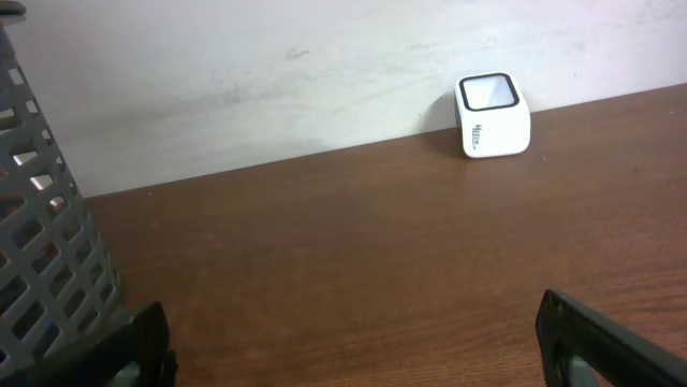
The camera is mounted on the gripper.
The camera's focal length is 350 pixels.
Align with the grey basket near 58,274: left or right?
Left
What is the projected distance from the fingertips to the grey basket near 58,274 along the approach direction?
Around 0.132 m
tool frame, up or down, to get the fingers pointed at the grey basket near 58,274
Down
